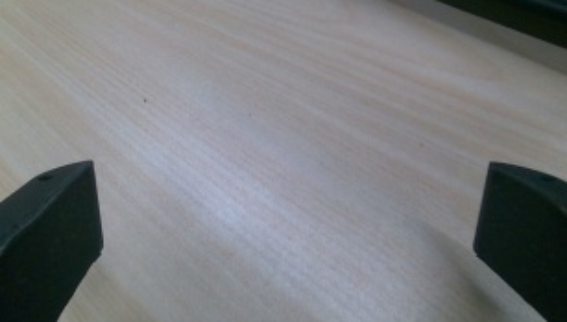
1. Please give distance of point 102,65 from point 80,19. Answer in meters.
Around 0.040 m.
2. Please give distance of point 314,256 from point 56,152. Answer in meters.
Around 0.106 m.
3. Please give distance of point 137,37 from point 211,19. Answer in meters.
Around 0.036 m.
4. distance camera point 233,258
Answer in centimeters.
Around 12.5 cm.
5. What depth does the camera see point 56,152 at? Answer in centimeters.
Around 15.0 cm.
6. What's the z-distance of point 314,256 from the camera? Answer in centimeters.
Around 12.5 cm.
